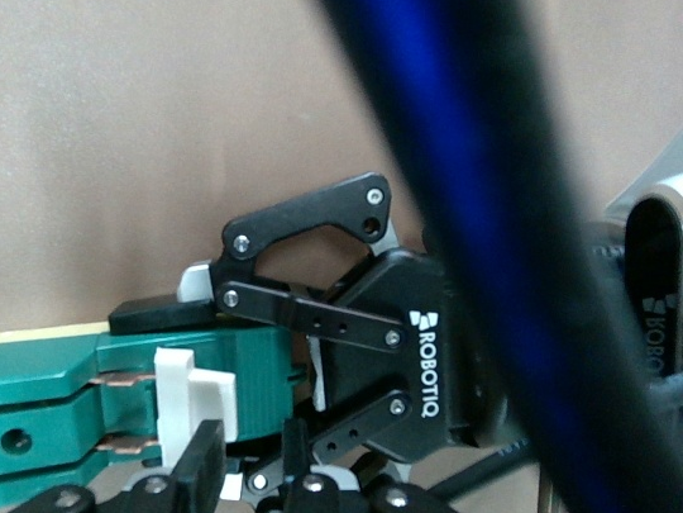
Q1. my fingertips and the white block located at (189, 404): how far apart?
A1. 26 millimeters

